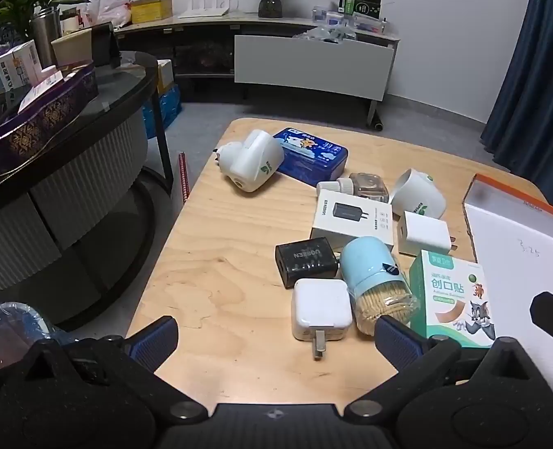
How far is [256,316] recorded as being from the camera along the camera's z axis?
22.8cm

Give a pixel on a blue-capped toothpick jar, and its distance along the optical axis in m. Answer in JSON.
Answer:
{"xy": [377, 285], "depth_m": 0.203}

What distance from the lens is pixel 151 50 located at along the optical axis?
3.732ft

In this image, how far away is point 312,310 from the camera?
8.01 inches

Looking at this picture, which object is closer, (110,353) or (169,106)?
(110,353)

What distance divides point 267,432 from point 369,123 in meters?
1.409

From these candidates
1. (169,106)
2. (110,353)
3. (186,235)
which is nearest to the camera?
(110,353)

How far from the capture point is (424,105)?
149.5 centimetres

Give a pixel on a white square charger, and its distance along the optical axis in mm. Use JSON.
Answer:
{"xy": [322, 309], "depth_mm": 205}

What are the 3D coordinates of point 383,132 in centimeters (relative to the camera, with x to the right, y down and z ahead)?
(48.6, -42.8, 129.5)

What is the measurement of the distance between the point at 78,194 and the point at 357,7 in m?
1.380

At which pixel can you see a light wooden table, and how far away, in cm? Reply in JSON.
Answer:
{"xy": [230, 232], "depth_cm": 28.9}

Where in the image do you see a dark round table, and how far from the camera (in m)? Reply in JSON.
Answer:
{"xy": [109, 100], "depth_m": 0.386}

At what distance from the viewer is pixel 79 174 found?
1.348 feet

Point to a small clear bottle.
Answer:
(365, 185)

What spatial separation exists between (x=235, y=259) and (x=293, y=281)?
5.8 cm

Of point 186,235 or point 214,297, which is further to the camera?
point 186,235

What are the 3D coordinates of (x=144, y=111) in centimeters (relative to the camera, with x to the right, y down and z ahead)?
(-49.8, -43.9, 103.3)

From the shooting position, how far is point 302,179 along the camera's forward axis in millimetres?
348

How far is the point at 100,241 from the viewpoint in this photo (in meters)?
0.732

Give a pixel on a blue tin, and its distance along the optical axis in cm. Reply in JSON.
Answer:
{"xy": [311, 156], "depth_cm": 33.4}

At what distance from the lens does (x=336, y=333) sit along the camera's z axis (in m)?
0.205

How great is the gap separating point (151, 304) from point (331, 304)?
14.2 centimetres
